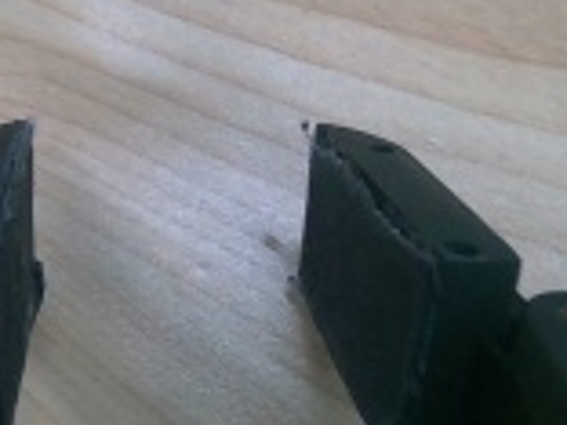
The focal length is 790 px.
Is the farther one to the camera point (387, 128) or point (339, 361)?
point (387, 128)

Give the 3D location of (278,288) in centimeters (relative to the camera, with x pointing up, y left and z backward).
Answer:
(-1.1, 0.1, -11.3)

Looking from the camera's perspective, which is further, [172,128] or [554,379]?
[172,128]

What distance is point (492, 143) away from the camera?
5.00 inches

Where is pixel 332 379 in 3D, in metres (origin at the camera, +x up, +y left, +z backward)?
(-0.022, -0.006, -0.108)

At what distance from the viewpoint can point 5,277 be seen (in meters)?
0.075

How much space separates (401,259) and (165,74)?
0.066 meters

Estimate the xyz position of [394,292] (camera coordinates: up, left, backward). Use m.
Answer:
(-0.007, -0.010, -0.079)

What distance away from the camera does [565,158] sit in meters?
0.126

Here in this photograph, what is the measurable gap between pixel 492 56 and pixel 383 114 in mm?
21

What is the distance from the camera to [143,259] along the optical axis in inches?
4.48

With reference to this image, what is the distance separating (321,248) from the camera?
0.321 feet

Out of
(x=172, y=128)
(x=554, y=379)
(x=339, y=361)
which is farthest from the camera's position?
(x=172, y=128)

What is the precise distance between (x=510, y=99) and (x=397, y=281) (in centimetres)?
6.3

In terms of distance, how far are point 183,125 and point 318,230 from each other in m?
0.037

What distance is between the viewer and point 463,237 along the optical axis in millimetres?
76

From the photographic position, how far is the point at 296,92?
5.08 inches

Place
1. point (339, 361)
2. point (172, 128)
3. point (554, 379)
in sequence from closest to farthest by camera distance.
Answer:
1. point (554, 379)
2. point (339, 361)
3. point (172, 128)

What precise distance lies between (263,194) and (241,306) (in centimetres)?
1.8

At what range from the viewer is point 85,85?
0.418ft

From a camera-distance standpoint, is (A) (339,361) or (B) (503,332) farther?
(A) (339,361)

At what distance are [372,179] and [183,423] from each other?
4.2cm

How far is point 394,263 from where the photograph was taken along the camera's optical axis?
7.9cm
